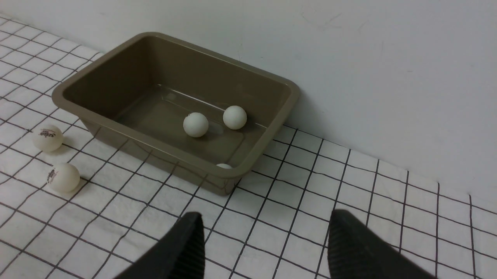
Operator: To grasp the ball at column 235, row 114, what opening width is needed?
a) 77 mm
b) 39 mm
Robot: b
Operator: Tell me how far into the scene the ball at column 235, row 114 sits, measured from the camera.
a) 3125 mm
b) 1771 mm
c) 1004 mm
d) 569 mm
Robot: d
